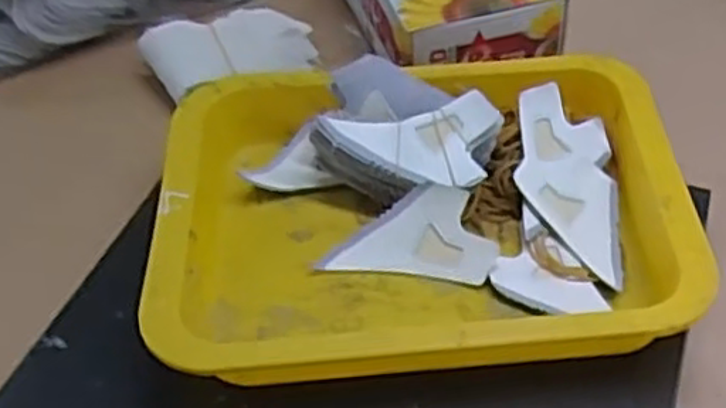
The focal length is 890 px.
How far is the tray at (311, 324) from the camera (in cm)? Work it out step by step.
Edge pixels: (139, 299), (716, 262)
True size ≈ 29.1 cm
Size in the image = √((716 - 139)² + (299 - 262)²) = 578 px
Distance = focal length · true size / size in the image = 890 · 29.1 / 578 = 44.8 cm
